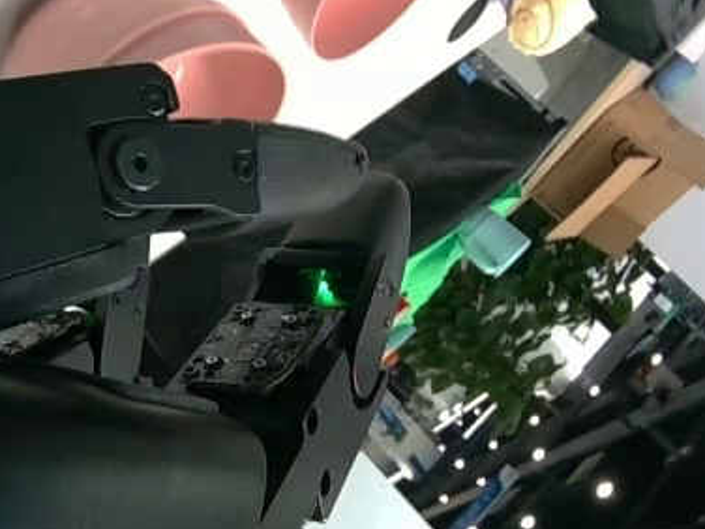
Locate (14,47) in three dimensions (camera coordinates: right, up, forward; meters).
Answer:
(-0.144, 0.092, 0.301)

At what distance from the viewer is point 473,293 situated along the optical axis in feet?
12.267

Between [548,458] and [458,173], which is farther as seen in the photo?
[548,458]

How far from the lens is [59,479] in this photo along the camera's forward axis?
6.2 cm

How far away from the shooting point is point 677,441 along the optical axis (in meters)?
4.653

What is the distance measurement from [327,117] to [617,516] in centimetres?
461.6

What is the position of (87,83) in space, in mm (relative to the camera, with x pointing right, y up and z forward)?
(-29, 20, 79)

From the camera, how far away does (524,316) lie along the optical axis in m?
3.826

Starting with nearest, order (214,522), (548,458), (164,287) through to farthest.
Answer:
(214,522), (164,287), (548,458)

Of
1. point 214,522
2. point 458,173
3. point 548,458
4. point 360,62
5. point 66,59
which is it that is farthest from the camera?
point 548,458

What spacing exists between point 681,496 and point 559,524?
0.719 metres

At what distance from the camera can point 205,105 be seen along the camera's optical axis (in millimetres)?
364

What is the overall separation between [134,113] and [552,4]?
648mm

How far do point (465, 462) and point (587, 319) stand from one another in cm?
143.7

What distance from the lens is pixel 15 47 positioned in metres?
0.301

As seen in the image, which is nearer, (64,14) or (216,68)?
(64,14)

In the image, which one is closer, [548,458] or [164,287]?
[164,287]

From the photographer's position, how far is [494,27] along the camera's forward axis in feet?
2.640

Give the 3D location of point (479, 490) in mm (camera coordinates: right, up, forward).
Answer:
(803, -1453, 4858)

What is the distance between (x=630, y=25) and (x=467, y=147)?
2.810ft

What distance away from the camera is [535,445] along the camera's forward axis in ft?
15.760

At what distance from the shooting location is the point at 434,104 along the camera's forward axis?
3.536 feet
